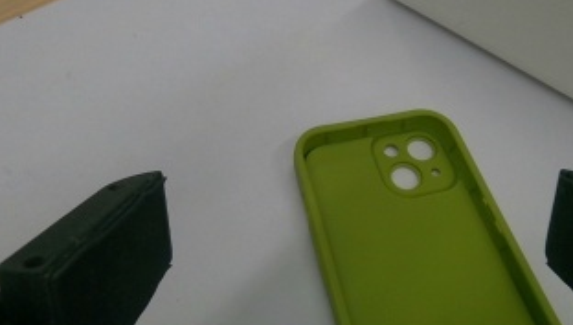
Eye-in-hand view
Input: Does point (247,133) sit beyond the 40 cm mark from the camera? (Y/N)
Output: N
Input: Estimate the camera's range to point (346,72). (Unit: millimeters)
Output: 215 mm
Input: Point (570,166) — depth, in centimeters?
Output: 17.9 cm
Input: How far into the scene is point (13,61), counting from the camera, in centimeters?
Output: 22.3 cm
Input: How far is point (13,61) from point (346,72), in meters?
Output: 0.178 m
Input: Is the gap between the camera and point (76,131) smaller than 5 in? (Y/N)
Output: N
